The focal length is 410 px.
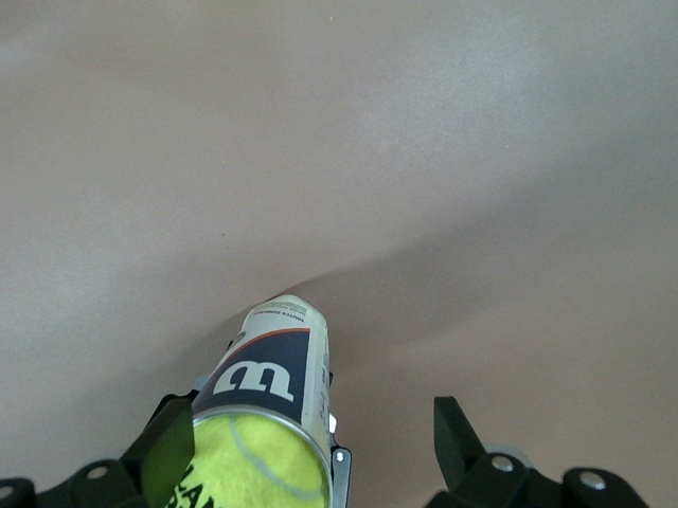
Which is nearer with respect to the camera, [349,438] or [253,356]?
[253,356]

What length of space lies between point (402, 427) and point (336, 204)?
21.2 cm

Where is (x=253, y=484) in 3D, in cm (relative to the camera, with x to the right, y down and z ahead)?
(-3.1, 8.0, 14.2)

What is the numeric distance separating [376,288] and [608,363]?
22.9cm

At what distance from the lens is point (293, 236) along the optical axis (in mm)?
347

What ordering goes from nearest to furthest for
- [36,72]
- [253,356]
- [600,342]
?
1. [253,356]
2. [36,72]
3. [600,342]

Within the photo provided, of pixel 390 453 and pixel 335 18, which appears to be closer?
pixel 335 18

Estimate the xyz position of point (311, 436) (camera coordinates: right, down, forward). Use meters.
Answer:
(-0.012, 0.072, 0.161)

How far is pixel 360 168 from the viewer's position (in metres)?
0.342

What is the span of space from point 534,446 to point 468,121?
30.6 centimetres

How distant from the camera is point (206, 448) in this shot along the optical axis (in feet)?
0.485

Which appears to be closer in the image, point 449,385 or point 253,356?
point 253,356

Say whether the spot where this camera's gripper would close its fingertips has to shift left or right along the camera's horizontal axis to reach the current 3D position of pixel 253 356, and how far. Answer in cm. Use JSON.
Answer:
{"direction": "left", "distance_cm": 3.4}

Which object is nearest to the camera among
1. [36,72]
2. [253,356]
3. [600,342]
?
[253,356]

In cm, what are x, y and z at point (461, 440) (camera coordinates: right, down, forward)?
(3.4, 5.3, 11.7)

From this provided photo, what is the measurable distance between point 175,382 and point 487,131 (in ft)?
1.135

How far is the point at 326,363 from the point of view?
0.257 m

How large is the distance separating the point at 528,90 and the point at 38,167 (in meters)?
0.407

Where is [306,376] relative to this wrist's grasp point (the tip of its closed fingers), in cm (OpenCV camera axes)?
(-0.6, 0.0, 3.8)

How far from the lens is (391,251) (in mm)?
353

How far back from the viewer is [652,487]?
39.6 cm

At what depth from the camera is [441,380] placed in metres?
0.371

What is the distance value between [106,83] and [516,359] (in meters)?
0.420

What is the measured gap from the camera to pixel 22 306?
1.134ft

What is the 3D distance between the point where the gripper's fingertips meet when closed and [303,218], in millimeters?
204

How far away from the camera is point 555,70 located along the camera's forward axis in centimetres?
33.7

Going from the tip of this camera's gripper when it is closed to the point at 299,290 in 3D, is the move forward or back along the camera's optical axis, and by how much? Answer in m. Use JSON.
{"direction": "forward", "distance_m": 0.191}
